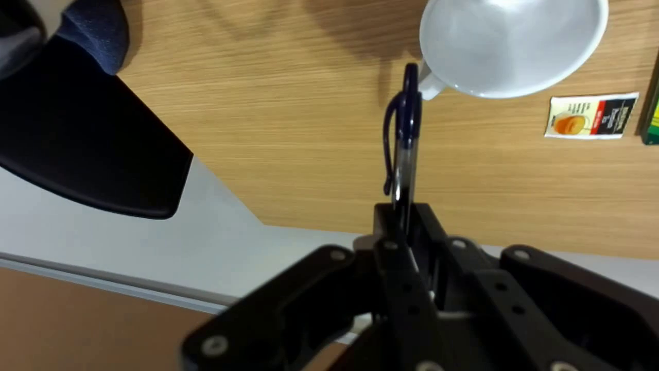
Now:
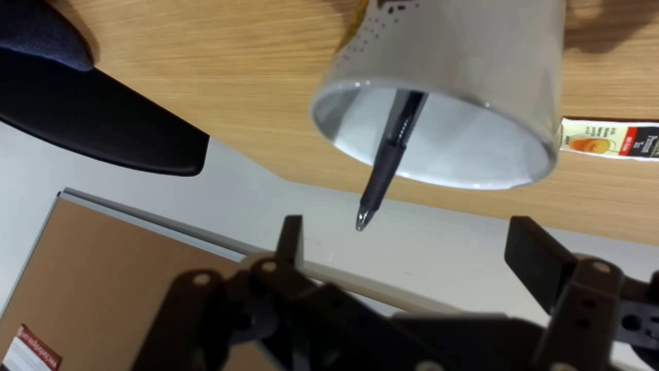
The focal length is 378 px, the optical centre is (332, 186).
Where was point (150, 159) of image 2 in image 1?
[122, 198]
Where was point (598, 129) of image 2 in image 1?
[578, 105]
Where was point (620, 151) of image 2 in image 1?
[591, 129]
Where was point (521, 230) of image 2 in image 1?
on the gripper
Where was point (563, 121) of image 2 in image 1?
[552, 100]
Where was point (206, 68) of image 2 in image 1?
[245, 68]
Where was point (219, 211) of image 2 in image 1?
[185, 262]
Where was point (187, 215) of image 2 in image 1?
[146, 269]
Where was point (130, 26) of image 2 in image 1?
[191, 18]
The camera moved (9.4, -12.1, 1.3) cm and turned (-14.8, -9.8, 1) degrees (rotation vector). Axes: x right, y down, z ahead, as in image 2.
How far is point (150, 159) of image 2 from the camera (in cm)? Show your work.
Match in image 1: (122, 198)
Lens distortion: small
Corrected for the turn = (122, 198) rotated by (14.8, 9.8, -1) degrees = (196, 104)
Shift in y = 104 - 159 = -55 px
Pixels from centre = 104 - 186 = -82 px
Depth = (focal length * move down - pixels from centre * move ahead) / shift = (378 * (-12.1) - (-82) * 1.3) / (-55) = (-4573.8 - (-106.6)) / (-55) = -4467.2 / (-55) = 81.2 cm
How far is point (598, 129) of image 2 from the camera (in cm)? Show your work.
Match in image 1: (578, 105)
Lens distortion: small
Corrected for the turn = (578, 105) rotated by (14.8, 9.8, -1) degrees = (716, -35)
Shift in y = -35 - 129 = -164 px
Pixels from centre = -35 - 186 = -221 px
Depth = (focal length * move down - pixels from centre * move ahead) / shift = (378 * (-12.1) - (-221) * 1.3) / (-164) = (-4573.8 - (-287.3)) / (-164) = -4286.5 / (-164) = 26.1 cm
